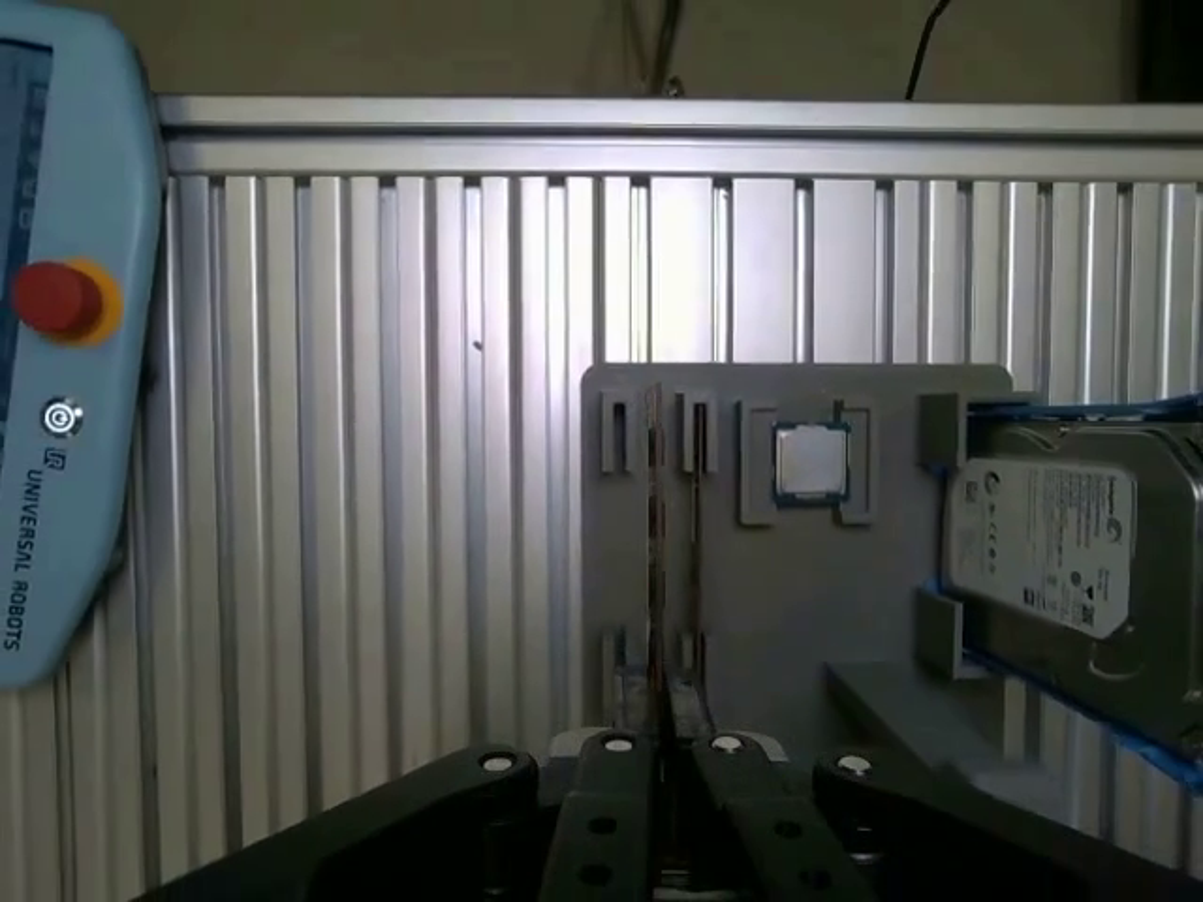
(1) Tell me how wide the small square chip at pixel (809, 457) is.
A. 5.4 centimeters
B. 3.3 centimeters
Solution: B
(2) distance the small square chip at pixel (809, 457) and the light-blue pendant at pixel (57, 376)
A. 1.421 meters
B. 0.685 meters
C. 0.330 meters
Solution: C
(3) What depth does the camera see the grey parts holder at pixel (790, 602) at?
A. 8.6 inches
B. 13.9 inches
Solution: B
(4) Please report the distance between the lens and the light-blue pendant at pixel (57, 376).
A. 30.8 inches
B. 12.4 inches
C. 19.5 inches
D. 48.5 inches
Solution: B
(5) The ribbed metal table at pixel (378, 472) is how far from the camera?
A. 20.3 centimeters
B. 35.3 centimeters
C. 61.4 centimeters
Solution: B
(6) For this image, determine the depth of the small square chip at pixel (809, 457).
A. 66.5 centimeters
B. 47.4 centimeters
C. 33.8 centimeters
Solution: C
